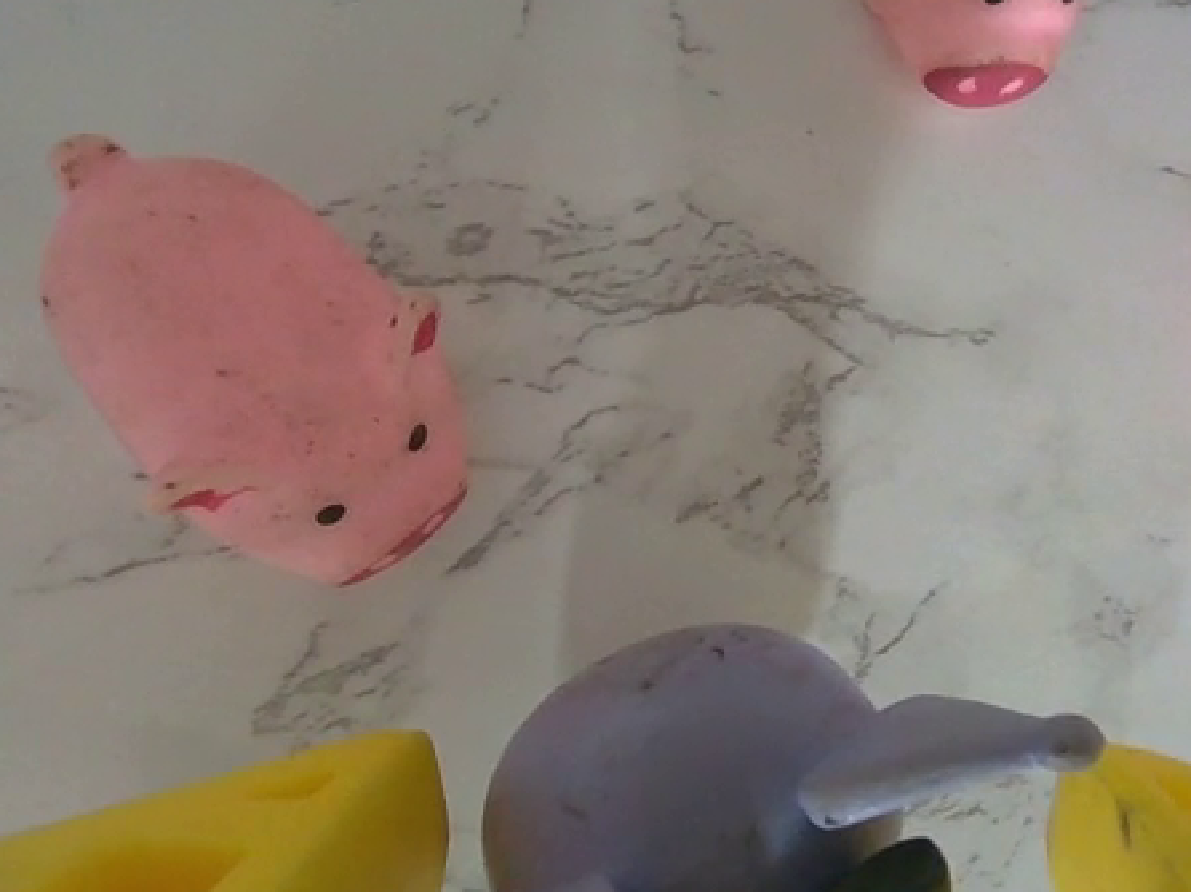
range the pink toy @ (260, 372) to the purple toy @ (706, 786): 5.8 centimeters
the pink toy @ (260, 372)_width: 3.0 centimeters
